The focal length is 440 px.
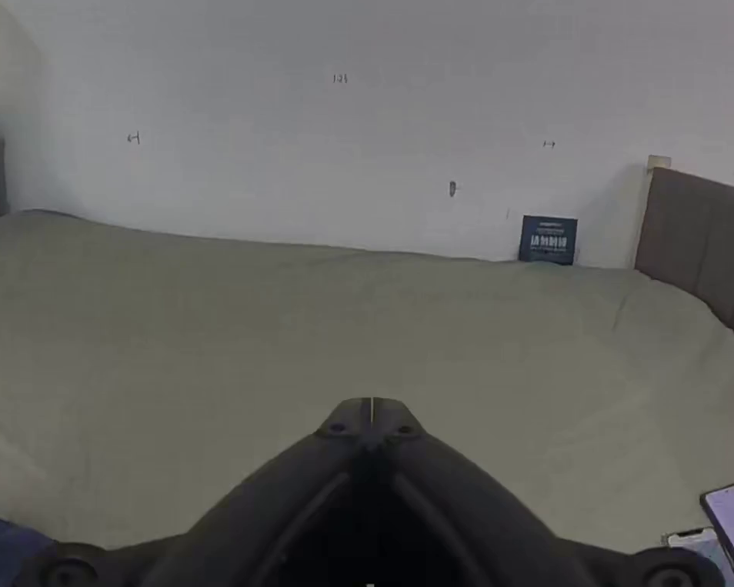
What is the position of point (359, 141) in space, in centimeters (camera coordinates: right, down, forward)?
(-2.1, -41.3, 114.8)

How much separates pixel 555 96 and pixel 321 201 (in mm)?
739

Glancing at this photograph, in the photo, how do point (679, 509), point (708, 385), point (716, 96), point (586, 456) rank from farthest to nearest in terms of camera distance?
point (716, 96) → point (708, 385) → point (586, 456) → point (679, 509)

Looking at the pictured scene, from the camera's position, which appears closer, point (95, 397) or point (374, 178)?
point (95, 397)

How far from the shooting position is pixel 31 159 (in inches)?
47.47

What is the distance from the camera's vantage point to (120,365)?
578 millimetres

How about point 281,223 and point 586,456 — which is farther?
point 281,223

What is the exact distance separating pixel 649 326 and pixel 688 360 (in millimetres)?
139

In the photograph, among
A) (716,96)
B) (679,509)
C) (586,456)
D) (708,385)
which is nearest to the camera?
(679,509)

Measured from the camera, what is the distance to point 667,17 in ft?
3.072

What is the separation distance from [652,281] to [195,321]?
1081mm

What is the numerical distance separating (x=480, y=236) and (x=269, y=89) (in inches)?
29.01

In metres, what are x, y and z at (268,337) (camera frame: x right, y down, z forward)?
(-0.161, 0.075, 0.714)

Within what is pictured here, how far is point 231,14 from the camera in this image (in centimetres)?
101.7

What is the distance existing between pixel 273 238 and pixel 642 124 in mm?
1176

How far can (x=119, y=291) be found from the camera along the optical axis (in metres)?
0.792

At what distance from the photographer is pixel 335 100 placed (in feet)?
3.626

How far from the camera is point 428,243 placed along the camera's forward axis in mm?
1251

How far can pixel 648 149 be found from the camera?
3.625 ft

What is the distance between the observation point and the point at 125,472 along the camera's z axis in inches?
16.13

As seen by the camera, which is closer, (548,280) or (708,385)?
(708,385)

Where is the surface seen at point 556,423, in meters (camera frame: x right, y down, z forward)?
(0.250, 0.182, 0.542)

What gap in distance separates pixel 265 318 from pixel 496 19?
976 millimetres
